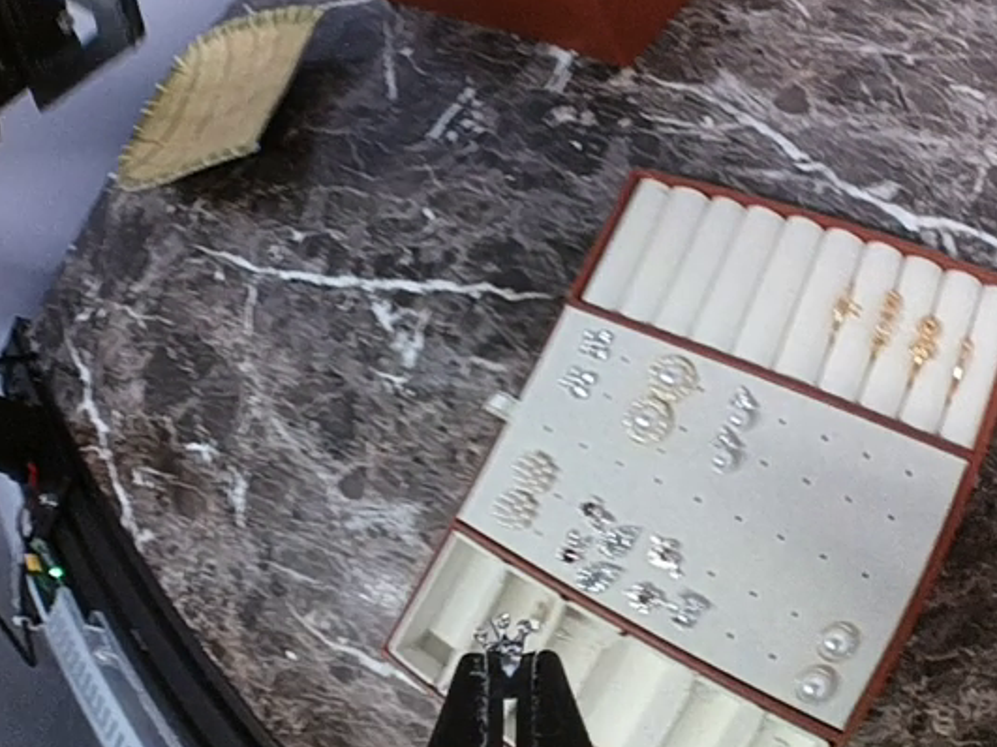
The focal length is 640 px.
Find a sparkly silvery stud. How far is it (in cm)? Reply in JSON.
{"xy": [646, 417], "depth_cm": 20.6}
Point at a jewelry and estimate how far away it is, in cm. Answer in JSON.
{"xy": [892, 304], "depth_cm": 18.2}
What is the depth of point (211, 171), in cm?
44.5
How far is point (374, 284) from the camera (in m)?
0.317
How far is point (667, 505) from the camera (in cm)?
19.4
